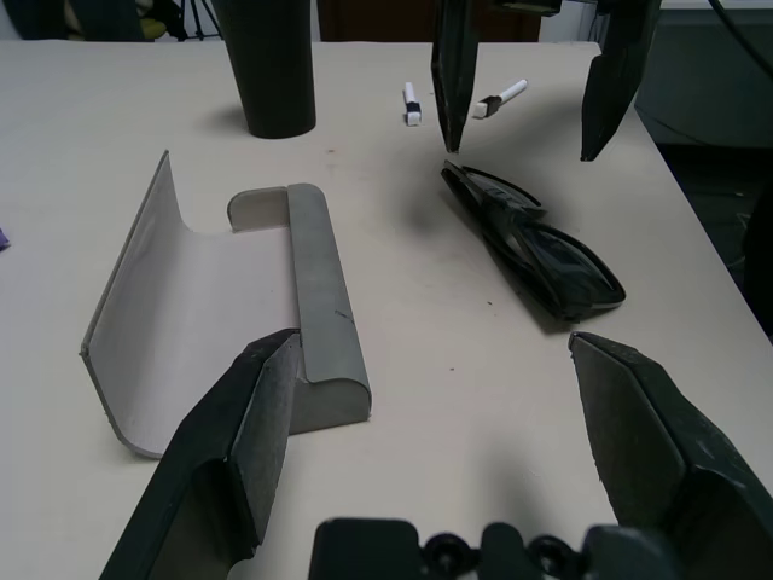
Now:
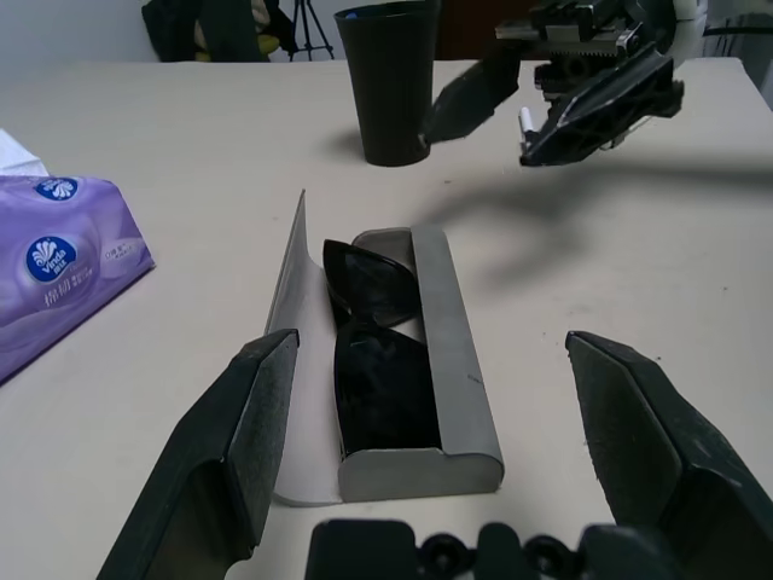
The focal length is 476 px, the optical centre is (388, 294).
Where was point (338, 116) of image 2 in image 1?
[223, 94]
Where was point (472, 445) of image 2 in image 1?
[337, 371]
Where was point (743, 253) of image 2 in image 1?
[594, 201]
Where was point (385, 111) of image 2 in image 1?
[264, 80]
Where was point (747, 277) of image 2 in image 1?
[596, 220]
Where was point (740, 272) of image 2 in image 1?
[591, 216]
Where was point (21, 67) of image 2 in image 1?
out of view
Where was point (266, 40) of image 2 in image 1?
[150, 24]
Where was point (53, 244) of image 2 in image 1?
out of view
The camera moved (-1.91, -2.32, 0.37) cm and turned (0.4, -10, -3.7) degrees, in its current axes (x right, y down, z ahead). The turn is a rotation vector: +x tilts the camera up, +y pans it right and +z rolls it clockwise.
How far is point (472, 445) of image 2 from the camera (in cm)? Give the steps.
Same point in image 1: (337, 371)
Lens distortion: small
With the camera's turn undone = (337, 371) rotated by (-0.4, 10, 3.7) degrees = (415, 373)
Disparity in y = 373 - 445 = -72 px
Pixels from centre = 373 - 294 = 79 px
Depth = (focal length * move down - pixels from centre * move ahead) / disparity = (476 * (-2.32) - 79 * 0.37) / (-72) = (-1104.32 - 29.23) / (-72) = -1133.55 / (-72) = 15.7 cm
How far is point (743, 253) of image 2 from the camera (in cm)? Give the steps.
Same point in image 1: (594, 201)
Lens distortion: small
With the camera's turn undone = (594, 201) rotated by (-0.4, 10, 3.7) degrees = (708, 213)
Disparity in y = 213 - 253 = -40 px
Pixels from centre = 213 - 294 = -81 px
Depth = (focal length * move down - pixels from centre * move ahead) / disparity = (476 * (-2.32) - (-81) * 0.37) / (-40) = (-1104.32 - (-29.97)) / (-40) = -1074.35 / (-40) = 26.9 cm
